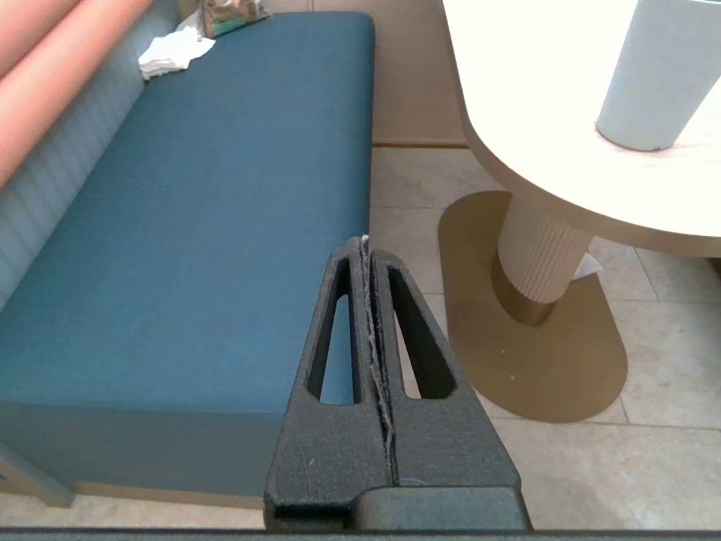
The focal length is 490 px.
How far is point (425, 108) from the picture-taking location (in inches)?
60.05

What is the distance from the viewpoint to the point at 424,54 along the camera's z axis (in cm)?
139.3

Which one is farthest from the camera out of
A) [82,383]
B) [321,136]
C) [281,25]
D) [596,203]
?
[281,25]

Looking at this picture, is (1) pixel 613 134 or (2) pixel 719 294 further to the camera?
(2) pixel 719 294

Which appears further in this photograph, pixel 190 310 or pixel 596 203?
pixel 190 310

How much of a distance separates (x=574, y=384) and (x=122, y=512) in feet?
3.02

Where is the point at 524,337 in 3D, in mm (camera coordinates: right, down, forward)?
(364, 153, 1141)

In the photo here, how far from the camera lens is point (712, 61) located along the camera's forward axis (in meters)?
0.34

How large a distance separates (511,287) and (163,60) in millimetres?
911

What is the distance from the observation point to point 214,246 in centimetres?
64.9

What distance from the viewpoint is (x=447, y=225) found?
4.527 feet

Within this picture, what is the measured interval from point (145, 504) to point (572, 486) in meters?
0.78

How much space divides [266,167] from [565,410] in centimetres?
76.7

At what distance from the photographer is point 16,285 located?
607 mm

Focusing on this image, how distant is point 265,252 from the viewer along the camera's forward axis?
64.3 centimetres

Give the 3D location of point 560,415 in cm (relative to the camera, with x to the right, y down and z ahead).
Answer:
(40.0, 29.4, 102.6)

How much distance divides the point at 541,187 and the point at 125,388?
17.54 inches

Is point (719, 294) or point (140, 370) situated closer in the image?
point (140, 370)

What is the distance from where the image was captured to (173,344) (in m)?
0.54

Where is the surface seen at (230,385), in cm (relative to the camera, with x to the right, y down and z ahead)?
(-14.0, 12.3, 50.9)

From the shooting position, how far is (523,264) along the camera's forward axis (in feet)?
3.46

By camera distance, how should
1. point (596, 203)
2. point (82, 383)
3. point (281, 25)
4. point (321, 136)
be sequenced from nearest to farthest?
point (596, 203)
point (82, 383)
point (321, 136)
point (281, 25)

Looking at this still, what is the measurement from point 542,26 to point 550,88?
134 mm
